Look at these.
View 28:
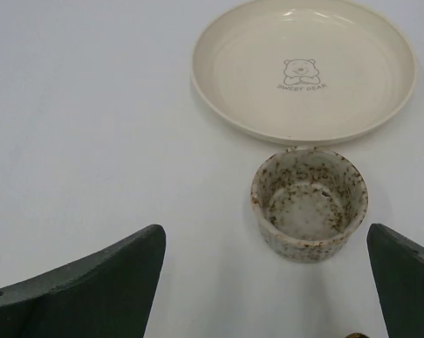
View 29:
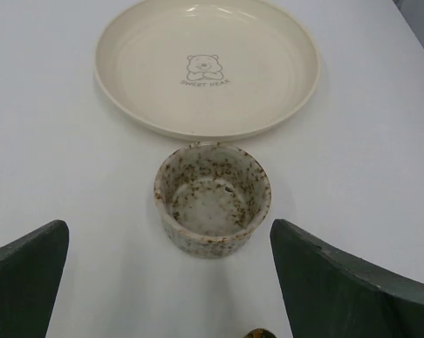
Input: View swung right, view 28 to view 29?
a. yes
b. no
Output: a
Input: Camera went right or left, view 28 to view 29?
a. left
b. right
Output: b
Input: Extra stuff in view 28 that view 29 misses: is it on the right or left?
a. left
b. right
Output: a
